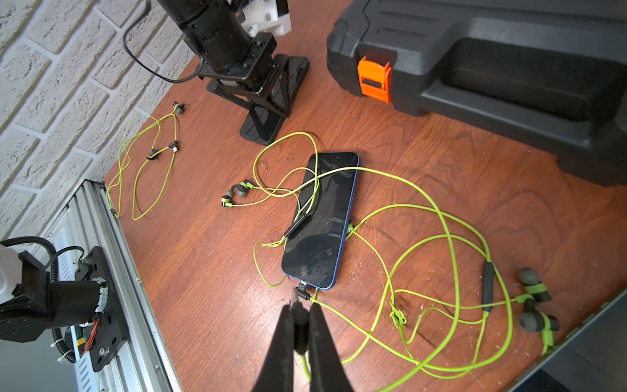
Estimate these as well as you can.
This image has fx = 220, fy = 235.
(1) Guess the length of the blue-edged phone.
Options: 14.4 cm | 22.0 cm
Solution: 14.4 cm
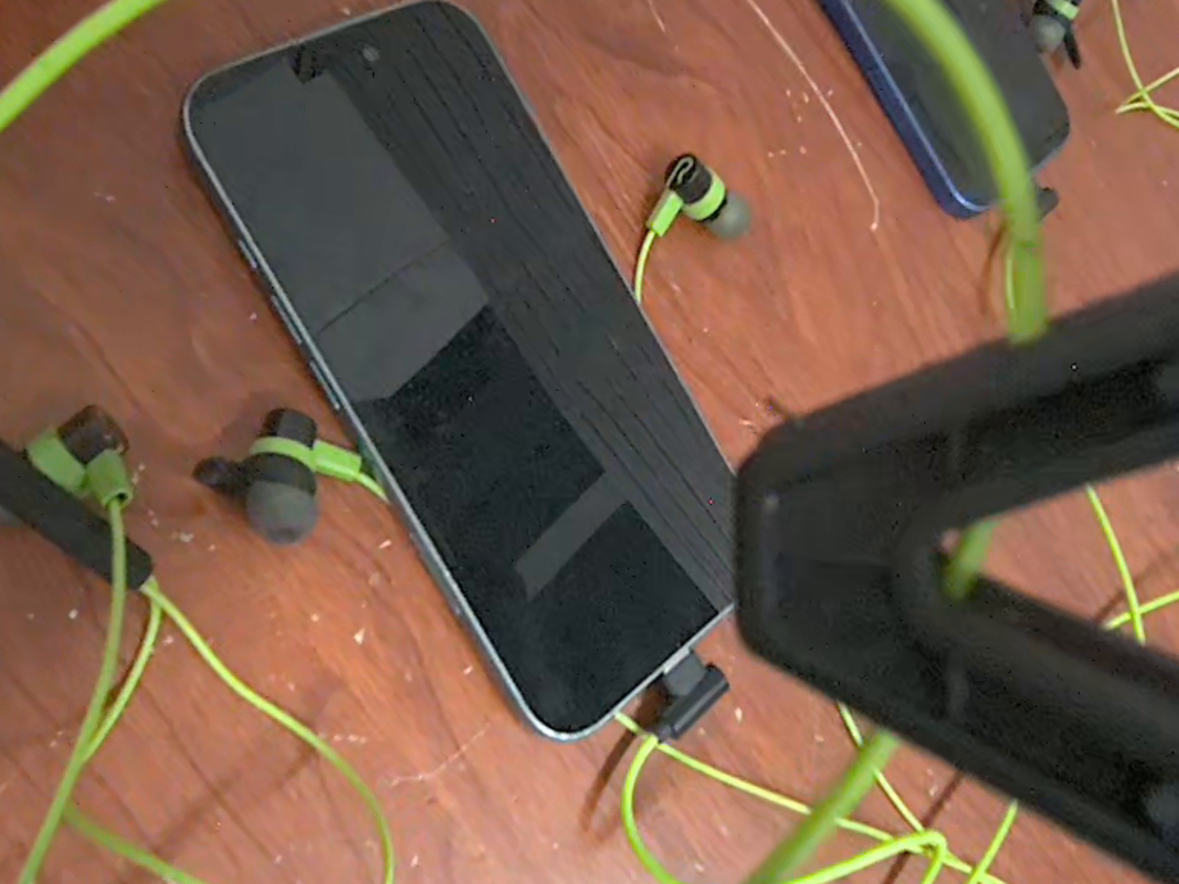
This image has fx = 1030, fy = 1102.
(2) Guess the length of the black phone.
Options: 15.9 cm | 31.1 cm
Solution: 15.9 cm
